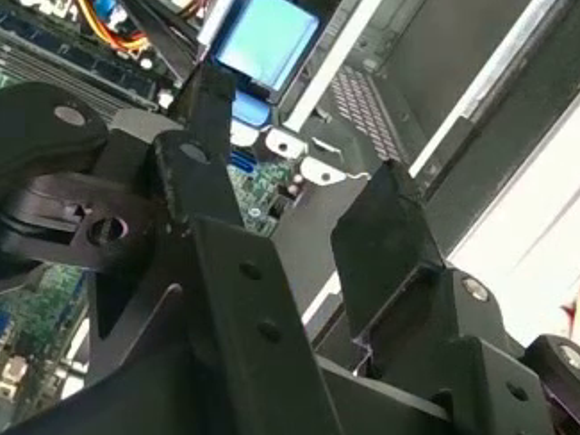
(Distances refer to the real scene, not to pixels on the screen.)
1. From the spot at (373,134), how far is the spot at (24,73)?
Roughly 18.8 cm
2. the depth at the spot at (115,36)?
Roughly 32.0 cm
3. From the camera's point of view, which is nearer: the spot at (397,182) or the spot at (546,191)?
The spot at (397,182)
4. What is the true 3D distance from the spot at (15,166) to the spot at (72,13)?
Roughly 27.1 cm
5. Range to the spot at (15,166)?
Roughly 9.1 cm
